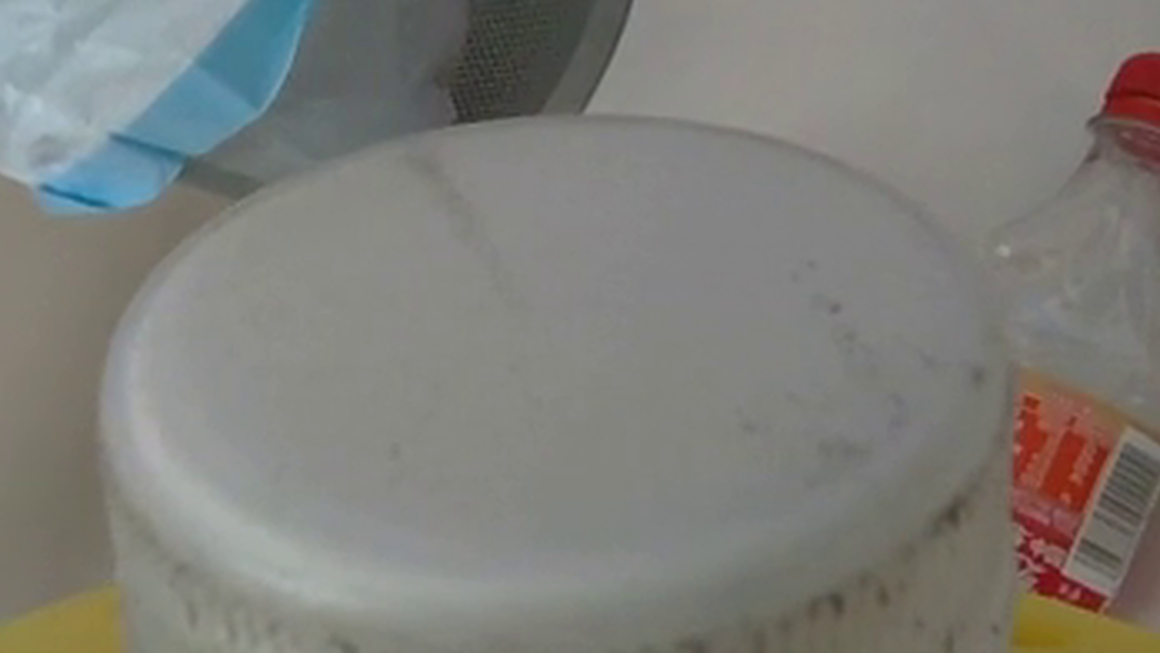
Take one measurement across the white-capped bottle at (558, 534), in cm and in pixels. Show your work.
Physical span ~ 3.8 cm
Edges: (111, 534), (1004, 534)
Span in the image = 1004 - 111 = 893 px
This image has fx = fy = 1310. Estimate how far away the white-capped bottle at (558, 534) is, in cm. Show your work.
Depth = focal length * physical span / span in the image = 1310 * 3.8 / 893 = 5.6 cm
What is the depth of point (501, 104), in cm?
50.7
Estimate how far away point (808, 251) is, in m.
0.065
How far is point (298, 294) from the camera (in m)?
0.063
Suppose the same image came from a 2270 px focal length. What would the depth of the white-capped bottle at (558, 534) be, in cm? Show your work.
Depth = focal length * physical span / span in the image = 2270 * 3.8 / 893 = 9.7 cm
